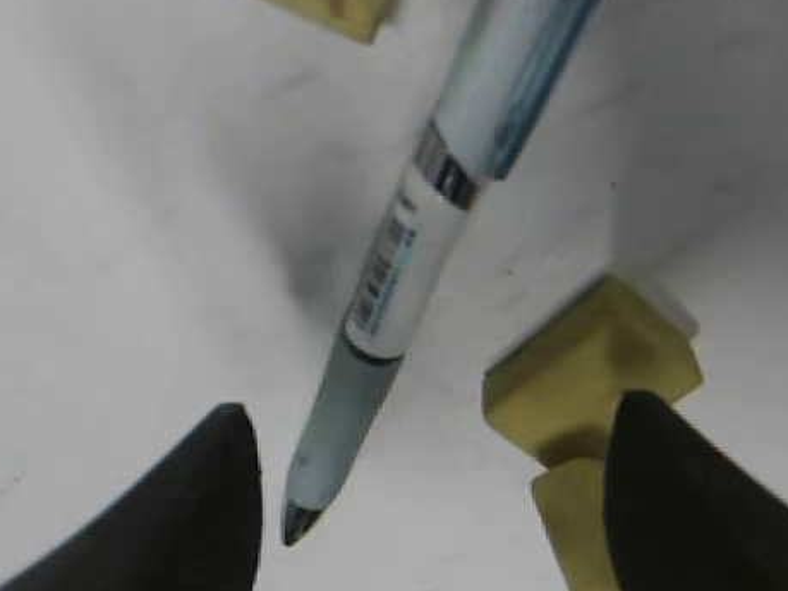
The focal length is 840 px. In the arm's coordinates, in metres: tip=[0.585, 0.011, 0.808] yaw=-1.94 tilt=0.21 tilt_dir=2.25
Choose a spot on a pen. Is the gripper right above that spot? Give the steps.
Pen: pixel (440, 219)
Going straight down, the gripper lands at: (452, 313)
Gap right in the image ≈ -0.003 m
Gap up in the image ≈ 0.021 m
Image right, in the arm's axes = (cos(yaw), sin(yaw)) = (cos(-1.94), sin(-1.94)) = (-0.361, -0.933)
Image up, in the arm's axes = (-sin(yaw), cos(yaw)) = (0.933, -0.361)
Move = gap right × image right + gap up × image up = -0.003 × (-0.361, -0.933) + 0.021 × (0.933, -0.361) = (0.021, -0.005) m
New position = tip + move = (0.585, 0.011) + (0.021, -0.005) = (0.606, 0.006) m
Distance to move = √(0.021² + (-0.005)²) = 0.022 m
Lined up (within 0.02 m)? 0.022 ≥ 0.02, so no
